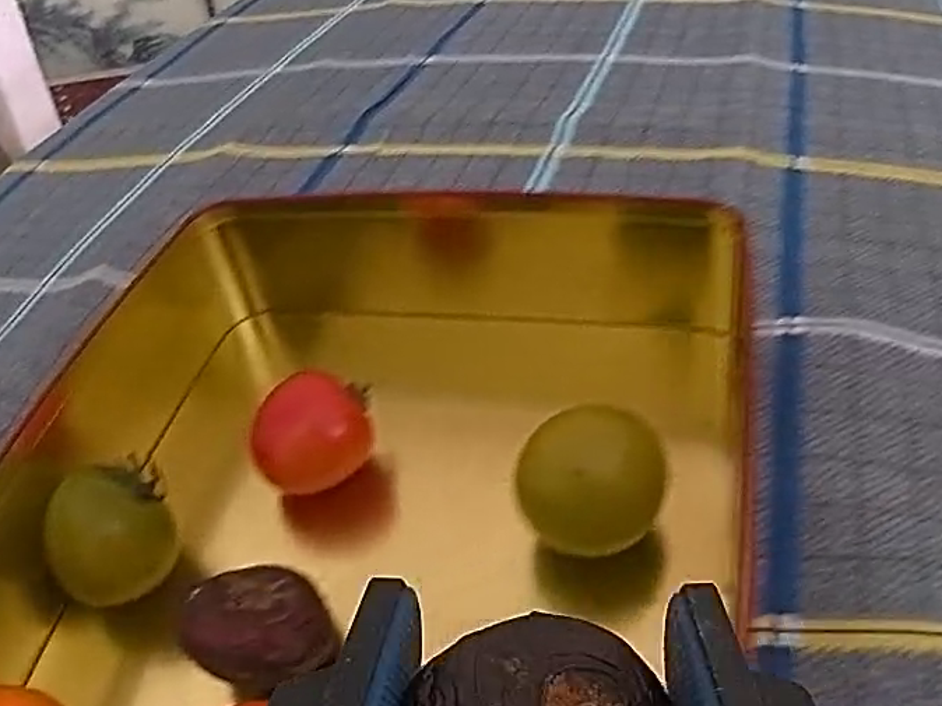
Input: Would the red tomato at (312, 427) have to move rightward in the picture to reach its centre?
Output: yes
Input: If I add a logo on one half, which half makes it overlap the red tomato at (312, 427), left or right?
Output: left
